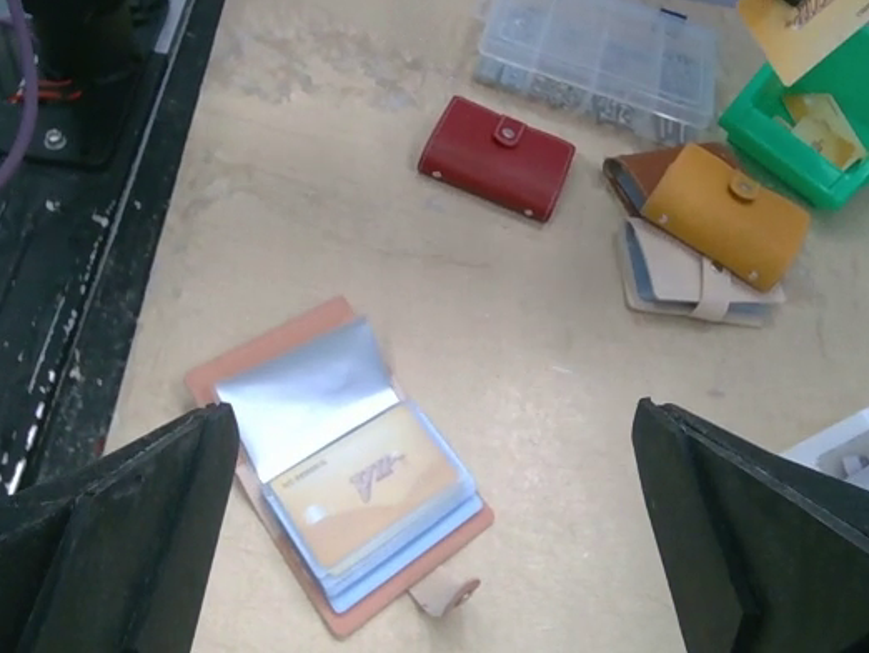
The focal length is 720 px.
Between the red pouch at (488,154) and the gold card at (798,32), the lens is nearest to the gold card.
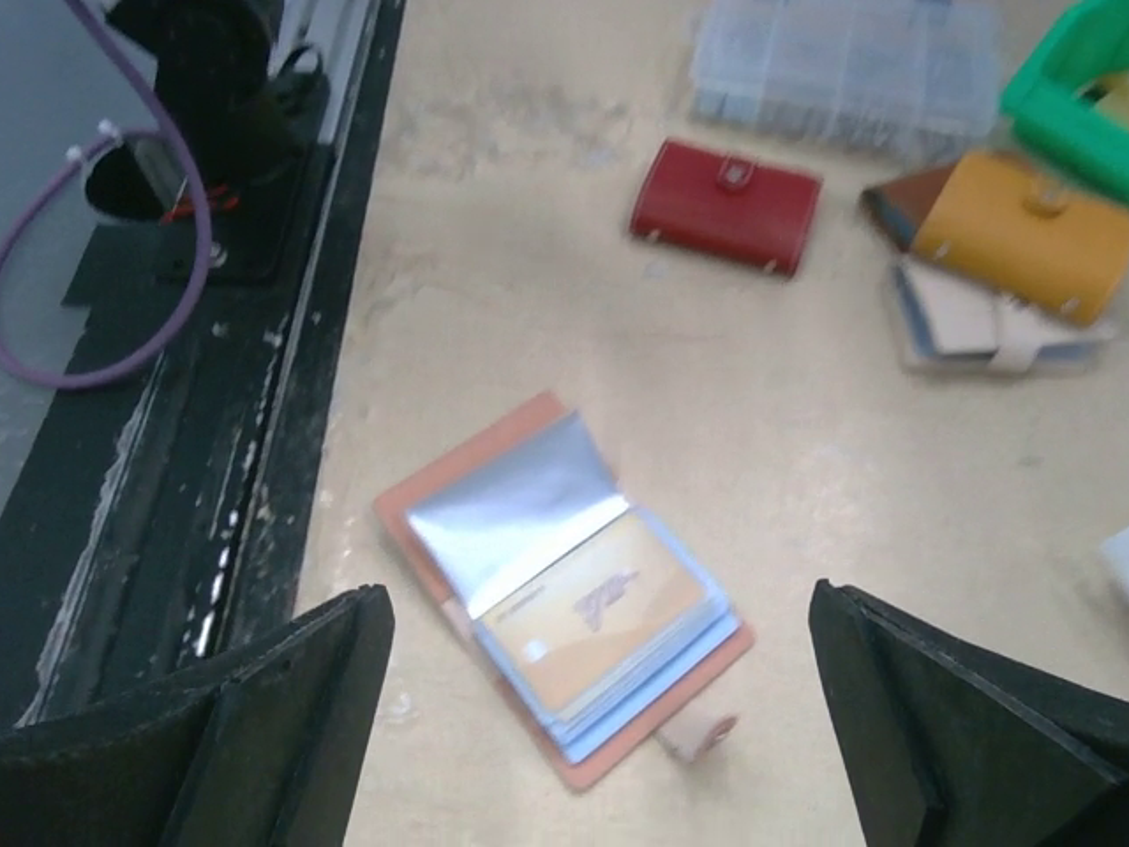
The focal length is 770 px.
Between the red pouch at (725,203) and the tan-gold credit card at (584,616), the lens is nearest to the tan-gold credit card.
